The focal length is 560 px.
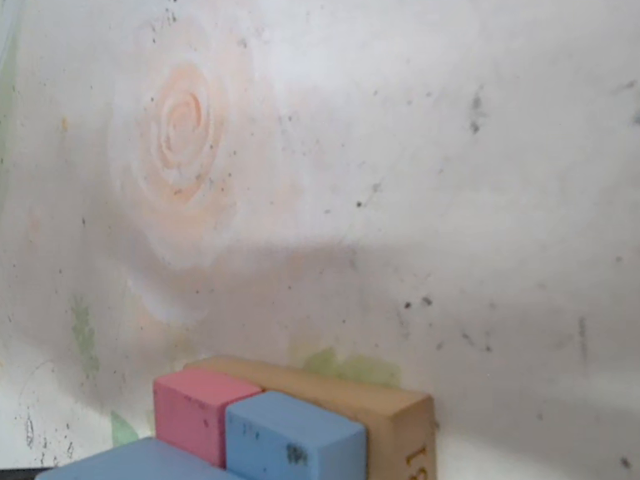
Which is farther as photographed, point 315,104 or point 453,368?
point 315,104

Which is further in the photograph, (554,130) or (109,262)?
(109,262)

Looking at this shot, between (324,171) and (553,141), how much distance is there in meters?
0.053

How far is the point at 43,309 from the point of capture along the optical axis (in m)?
0.267

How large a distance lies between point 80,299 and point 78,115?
7.3 cm

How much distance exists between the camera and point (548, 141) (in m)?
0.099

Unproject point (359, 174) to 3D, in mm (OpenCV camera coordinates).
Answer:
(8, -13, 127)

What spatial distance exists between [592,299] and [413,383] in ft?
0.134

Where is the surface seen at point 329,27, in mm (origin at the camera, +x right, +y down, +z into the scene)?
(2, -44, 131)

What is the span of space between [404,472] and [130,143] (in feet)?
0.468

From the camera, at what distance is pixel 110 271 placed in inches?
8.46

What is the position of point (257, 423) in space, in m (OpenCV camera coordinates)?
(-0.013, 0.036, 0.112)

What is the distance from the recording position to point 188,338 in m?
0.180

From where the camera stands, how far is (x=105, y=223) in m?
0.215

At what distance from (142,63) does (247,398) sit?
116 mm

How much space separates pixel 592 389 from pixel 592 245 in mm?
23

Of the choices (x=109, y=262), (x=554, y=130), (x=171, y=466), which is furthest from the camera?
(x=109, y=262)

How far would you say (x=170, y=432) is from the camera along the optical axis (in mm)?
134

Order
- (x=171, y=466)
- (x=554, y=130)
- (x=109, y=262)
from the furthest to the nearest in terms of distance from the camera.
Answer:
(x=109, y=262) > (x=171, y=466) > (x=554, y=130)

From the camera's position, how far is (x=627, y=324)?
0.302 feet

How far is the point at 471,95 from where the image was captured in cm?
10.9

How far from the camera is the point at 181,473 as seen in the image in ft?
0.383

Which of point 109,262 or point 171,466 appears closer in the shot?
point 171,466
